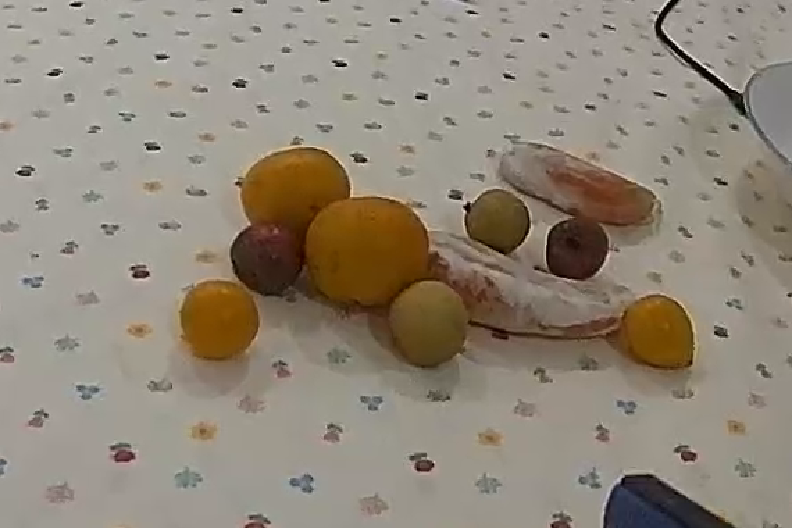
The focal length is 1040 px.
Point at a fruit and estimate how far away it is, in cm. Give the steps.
Location: (410, 264)
Opposite edges: (304, 251), (430, 251)
Span in the image = 430 − 304 = 126 px
Actual span ≈ 4.1 cm
Distance = focal length × actual span ÷ span in the image = 1040 × 4.1 ÷ 126 = 33.8 cm
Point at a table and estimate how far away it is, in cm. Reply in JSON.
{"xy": [4, 174], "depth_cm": 39.9}
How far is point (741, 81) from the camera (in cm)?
54.7
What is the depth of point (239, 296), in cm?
32.0
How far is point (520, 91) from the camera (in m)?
0.496
